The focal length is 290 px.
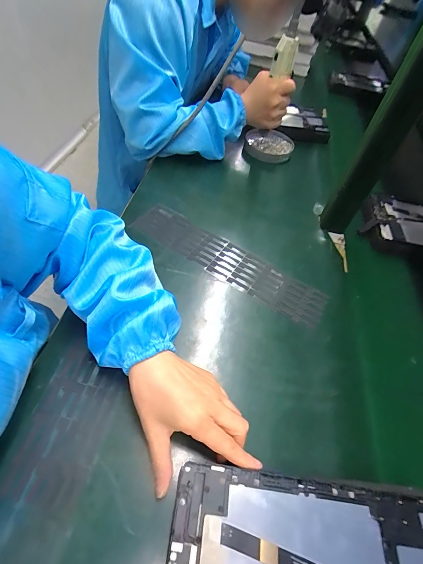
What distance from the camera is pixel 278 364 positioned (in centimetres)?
36.7

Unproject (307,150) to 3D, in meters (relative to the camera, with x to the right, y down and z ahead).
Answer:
(0.237, -0.324, 0.711)

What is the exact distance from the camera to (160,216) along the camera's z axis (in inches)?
20.29

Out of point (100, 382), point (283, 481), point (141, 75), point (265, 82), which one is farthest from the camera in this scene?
point (265, 82)

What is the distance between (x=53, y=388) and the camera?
0.321 metres

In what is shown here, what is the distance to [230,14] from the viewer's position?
74.4cm

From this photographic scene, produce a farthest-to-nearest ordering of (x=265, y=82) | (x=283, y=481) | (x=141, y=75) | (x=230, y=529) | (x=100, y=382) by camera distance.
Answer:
(x=265, y=82), (x=141, y=75), (x=100, y=382), (x=283, y=481), (x=230, y=529)

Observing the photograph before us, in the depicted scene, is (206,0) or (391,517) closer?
(391,517)

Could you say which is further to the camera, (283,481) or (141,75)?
(141,75)

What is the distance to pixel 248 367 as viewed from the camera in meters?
0.363

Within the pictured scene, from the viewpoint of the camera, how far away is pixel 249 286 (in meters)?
0.433

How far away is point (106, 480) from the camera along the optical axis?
11.02 inches

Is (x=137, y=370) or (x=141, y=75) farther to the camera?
(x=141, y=75)

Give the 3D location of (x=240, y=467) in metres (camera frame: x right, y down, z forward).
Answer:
(0.028, 0.177, 0.275)

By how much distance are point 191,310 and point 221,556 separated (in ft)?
0.811

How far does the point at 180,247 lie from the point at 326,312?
0.245 meters

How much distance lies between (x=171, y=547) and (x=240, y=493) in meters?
0.069

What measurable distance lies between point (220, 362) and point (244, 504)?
145 mm

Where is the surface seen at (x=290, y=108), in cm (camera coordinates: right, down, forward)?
(22.2, -48.7, 80.9)

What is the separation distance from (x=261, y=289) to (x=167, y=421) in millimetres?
233

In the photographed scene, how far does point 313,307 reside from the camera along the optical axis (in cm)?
42.3

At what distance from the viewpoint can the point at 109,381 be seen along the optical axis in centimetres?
33.2

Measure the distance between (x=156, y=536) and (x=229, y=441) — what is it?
10.3 centimetres
